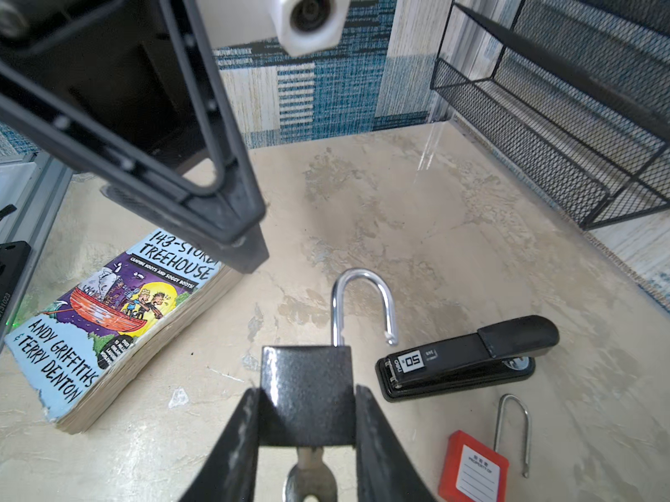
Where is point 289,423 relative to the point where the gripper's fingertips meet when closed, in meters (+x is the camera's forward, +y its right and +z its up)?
(-0.007, -0.004, -0.001)

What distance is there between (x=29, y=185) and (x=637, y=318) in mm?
839

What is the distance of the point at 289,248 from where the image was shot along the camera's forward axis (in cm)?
37.0

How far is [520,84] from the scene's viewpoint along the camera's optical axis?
49.5 centimetres

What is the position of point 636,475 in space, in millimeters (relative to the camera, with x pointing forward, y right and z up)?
(260, 246, -173)

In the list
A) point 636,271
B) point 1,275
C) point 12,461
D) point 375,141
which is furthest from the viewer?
point 375,141

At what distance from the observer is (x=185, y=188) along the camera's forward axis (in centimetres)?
6.8

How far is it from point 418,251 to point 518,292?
12.0 cm

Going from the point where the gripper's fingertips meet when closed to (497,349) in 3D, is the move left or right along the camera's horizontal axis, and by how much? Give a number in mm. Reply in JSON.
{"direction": "right", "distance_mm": 146}

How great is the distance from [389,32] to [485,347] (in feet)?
1.697

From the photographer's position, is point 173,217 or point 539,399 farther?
point 539,399

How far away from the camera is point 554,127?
452mm

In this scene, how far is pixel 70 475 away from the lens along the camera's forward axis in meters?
0.209

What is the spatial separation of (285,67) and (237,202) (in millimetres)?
519

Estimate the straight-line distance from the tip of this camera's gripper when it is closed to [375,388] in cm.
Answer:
20.2

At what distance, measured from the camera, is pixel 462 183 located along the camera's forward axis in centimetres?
48.4

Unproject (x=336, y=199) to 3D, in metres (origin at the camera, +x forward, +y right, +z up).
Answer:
(0.436, 0.000, 0.073)

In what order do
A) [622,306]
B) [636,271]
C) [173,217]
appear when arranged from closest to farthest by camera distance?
1. [173,217]
2. [622,306]
3. [636,271]

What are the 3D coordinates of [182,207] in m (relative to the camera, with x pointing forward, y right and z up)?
(0.069, -0.039, 0.010)

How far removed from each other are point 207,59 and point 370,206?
37.3 cm

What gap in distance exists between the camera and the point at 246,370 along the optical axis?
27.3cm

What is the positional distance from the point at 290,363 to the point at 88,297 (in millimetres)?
309

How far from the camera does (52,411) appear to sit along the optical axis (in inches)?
8.06

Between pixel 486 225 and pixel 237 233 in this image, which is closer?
pixel 237 233

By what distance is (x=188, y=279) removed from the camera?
0.293 m

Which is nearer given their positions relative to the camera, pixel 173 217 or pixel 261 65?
pixel 173 217

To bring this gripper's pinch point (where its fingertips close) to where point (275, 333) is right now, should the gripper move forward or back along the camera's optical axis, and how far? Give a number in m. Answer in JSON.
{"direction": "forward", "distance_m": 0.204}
